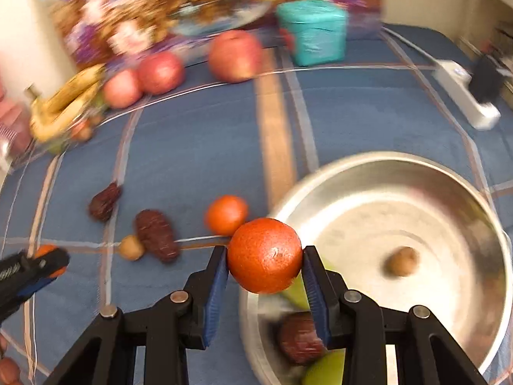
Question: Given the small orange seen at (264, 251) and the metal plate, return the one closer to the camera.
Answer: The small orange.

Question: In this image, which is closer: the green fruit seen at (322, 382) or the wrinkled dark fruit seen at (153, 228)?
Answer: The green fruit.

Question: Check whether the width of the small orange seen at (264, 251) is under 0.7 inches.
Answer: No.

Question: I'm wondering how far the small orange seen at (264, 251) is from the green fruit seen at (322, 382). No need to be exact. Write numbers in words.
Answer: Four inches.

